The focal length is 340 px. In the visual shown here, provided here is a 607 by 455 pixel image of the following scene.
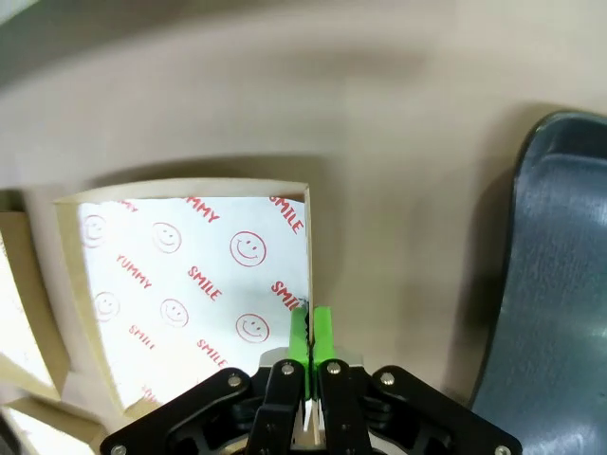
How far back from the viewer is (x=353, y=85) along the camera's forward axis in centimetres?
13.7

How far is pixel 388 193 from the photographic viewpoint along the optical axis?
0.489 feet

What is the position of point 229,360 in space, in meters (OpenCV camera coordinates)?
(-0.039, 0.066, 0.170)

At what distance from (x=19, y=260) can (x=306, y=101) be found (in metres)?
0.198

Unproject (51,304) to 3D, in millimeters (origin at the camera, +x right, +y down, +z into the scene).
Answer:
(-177, 49, 192)

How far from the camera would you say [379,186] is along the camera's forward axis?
0.149 metres

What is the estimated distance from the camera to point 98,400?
0.215 meters

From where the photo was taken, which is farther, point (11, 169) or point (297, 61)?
point (11, 169)

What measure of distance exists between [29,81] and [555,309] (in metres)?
0.338

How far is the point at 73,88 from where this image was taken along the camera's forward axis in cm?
14.7

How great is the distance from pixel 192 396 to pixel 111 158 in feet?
0.425

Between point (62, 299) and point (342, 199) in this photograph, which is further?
point (62, 299)

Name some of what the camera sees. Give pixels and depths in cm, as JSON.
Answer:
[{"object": "dark tray", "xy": [560, 266], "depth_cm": 14.7}, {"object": "carton", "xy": [304, 230], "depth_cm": 14.5}]

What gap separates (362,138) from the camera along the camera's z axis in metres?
0.143

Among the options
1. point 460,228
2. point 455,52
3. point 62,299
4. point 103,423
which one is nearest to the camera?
point 455,52

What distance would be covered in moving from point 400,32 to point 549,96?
0.079m

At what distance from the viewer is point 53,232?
17.4 cm

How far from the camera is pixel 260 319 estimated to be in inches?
6.35
